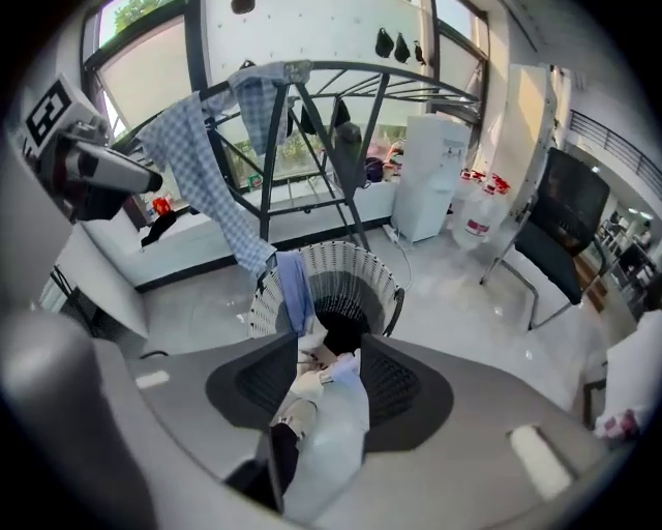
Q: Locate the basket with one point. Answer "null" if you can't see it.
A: 379,270
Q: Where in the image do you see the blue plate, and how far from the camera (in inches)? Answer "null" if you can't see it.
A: null
